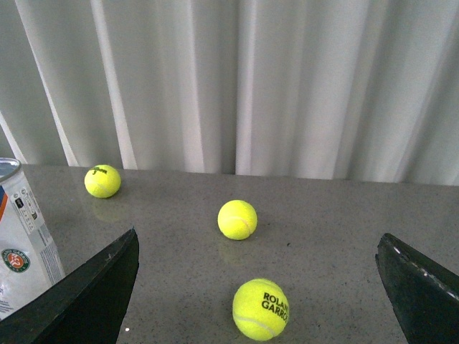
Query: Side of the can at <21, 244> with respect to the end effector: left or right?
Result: Left
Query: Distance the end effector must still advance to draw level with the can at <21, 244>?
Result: 12.7 centimeters
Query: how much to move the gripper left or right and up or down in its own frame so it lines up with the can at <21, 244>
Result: 21.0 centimeters to the left, 12.6 centimeters down
